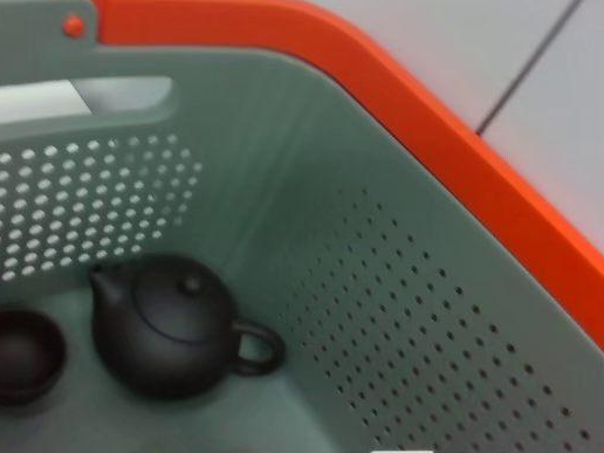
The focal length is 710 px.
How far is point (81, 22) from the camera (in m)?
0.271
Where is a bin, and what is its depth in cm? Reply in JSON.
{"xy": [381, 289], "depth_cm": 34.0}
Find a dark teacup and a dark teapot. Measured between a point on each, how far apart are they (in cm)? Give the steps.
Dark teacup: pixel (15, 351), depth: about 35.6 cm
Dark teapot: pixel (165, 329), depth: about 35.0 cm
Offset in the image plane: about 7.6 cm
Depth offset = 35.6 - 35.0 = 0.6 cm
Total distance = sqrt(offset in the image plane^2 + depth offset^2) = sqrt(7.6^2 + 0.6^2) = 7.6 cm
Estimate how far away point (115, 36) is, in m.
0.287
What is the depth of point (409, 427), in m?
0.343
